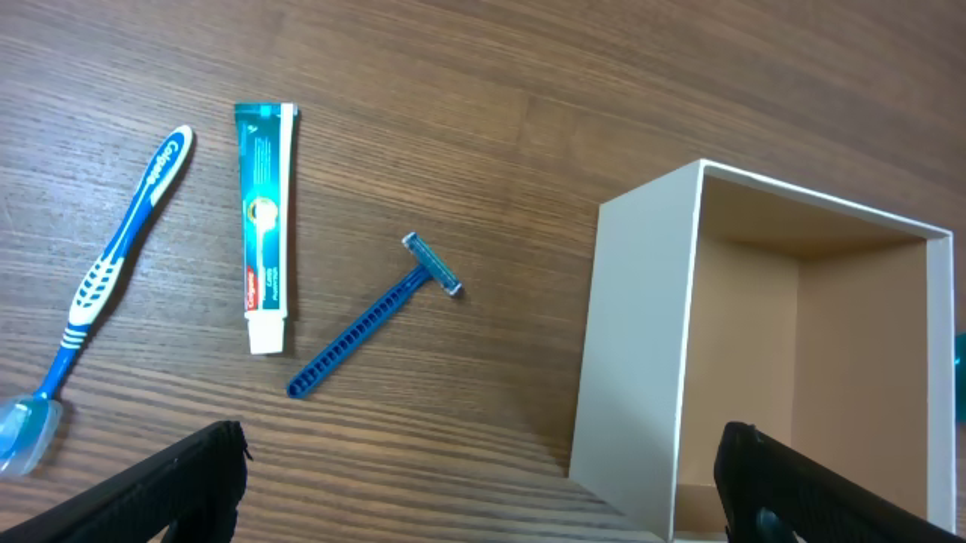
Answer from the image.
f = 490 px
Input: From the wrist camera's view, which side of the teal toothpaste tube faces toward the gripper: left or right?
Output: right
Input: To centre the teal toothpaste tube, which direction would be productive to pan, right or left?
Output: left
